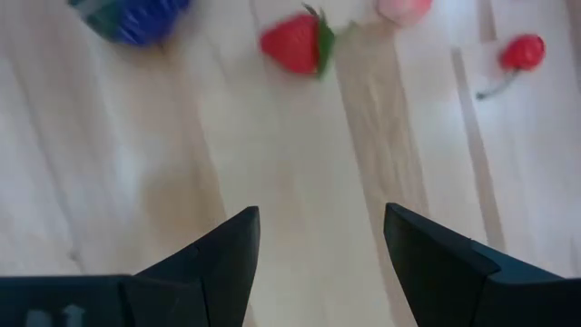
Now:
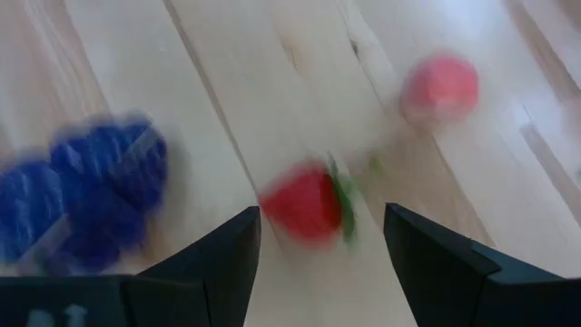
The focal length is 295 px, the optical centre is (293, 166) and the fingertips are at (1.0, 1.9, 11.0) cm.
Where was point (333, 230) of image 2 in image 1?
[311, 69]
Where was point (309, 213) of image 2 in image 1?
[295, 56]
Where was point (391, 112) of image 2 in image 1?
[369, 5]
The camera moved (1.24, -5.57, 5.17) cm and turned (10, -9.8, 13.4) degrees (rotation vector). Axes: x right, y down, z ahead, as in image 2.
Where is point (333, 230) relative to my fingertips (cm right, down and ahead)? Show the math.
In image 1: (311, 69)
Lens distortion: small
With the camera's turn undone = (311, 69) rotated by (-10, 9.8, -13.4) degrees = (344, 115)
Disparity in y = 115 - 230 = -115 px
Pixels from centre = 115 - 166 = -51 px
Depth = (focal length * move down - pixels from centre * move ahead) / disparity = (295 * (-5.57) - (-51) * 5.17) / (-115) = (-1643.15 - (-263.67)) / (-115) = -1379.48 / (-115) = 12.0 cm
Right of the camera = (x - centre x) * depth / focal length = (333 - 293) * 12.0 / 295 = 1.6 cm
Down from the camera = (y - centre y) * depth / focal length = (230 - 166) * 12.0 / 295 = 2.6 cm
Offset = (right, down, depth) - fingertips = (1.6, 2.6, 12.0) - (1.0, 1.9, 11.0) = (0.6, 0.7, 1.0) cm
If I closed now, would that point be between the fingertips? maybe
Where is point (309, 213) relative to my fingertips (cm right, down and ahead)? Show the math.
In image 1: (295, 56)
Lens distortion: small
With the camera's turn undone = (295, 56) rotated by (-10, 9.8, -13.4) degrees = (325, 107)
Disparity in y = 107 - 213 = -106 px
Pixels from centre = 107 - 166 = -59 px
Depth = (focal length * move down - pixels from centre * move ahead) / disparity = (295 * (-5.57) - (-59) * 5.17) / (-106) = (-1643.15 - (-305.03)) / (-106) = -1338.12 / (-106) = 12.6 cm
Right of the camera = (x - centre x) * depth / focal length = (309 - 293) * 12.6 / 295 = 0.7 cm
Down from the camera = (y - centre y) * depth / focal length = (213 - 166) * 12.6 / 295 = 2.0 cm
Offset = (right, down, depth) - fingertips = (0.7, 2.0, 12.6) - (1.0, 1.9, 11.0) = (-0.3, 0.1, 1.6) cm
If I closed now, would that point be between the fingertips? no
